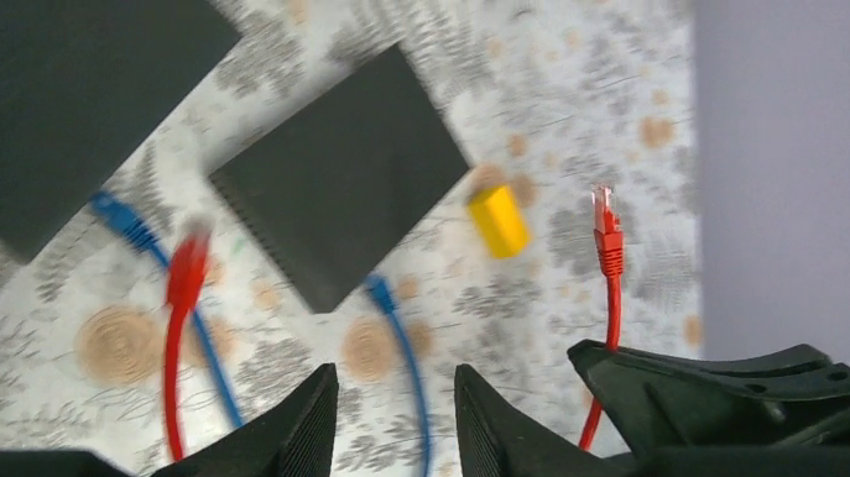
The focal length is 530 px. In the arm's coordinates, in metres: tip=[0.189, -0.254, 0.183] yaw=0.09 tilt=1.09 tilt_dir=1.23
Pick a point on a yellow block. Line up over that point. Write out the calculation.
Yellow block: at (496, 213)
Spot straight below the gripper: (202, 352)
Error right in the image ≈ 0.206 m
Error up in the image ≈ 0.100 m
Image right, in the arm's axes = (cos(yaw), sin(yaw)) = (cos(0.09), sin(0.09)) = (0.996, 0.090)
Image up, in the arm's axes = (-sin(yaw), cos(yaw)) = (-0.090, 0.996)
Move = error right × image right + error up × image up = 0.206 × (0.996, 0.090) + 0.100 × (-0.090, 0.996) = (0.196, 0.118) m
Target = tip + move = (0.189, -0.254) + (0.196, 0.118) = (0.385, -0.136) m
Distance to move = √(0.196² + 0.118²) = 0.229 m
Lined up already (within 0.02 m)? 0.229 ≥ 0.02, so no
